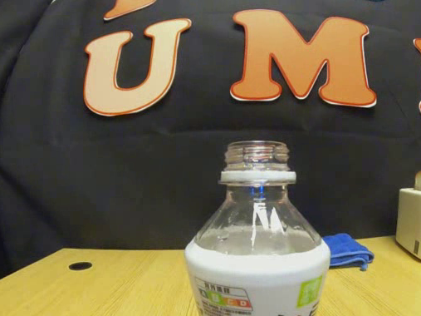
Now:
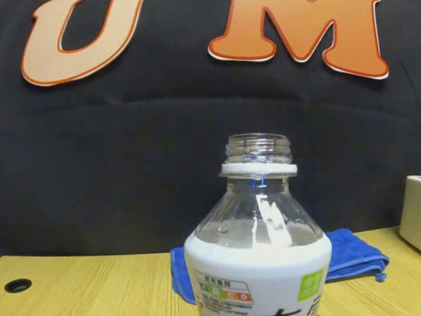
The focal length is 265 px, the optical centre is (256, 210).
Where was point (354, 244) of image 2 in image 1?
[347, 243]
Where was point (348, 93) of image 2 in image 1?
[342, 121]
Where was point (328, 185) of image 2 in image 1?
[329, 200]
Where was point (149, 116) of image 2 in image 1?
[187, 143]
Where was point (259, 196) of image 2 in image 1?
moved
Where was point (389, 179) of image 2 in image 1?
[384, 192]
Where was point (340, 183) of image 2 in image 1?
[340, 196]
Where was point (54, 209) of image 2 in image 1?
[108, 212]
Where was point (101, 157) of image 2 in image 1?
[150, 174]
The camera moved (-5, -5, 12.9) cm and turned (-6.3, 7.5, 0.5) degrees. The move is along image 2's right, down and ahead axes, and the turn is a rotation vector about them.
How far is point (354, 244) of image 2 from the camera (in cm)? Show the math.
In image 1: (347, 243)
Lens distortion: too large to triangulate
Depth ~ 44.9 cm
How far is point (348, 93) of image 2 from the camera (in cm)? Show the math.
In image 1: (342, 121)
Lens distortion: too large to triangulate
Depth ~ 46.5 cm
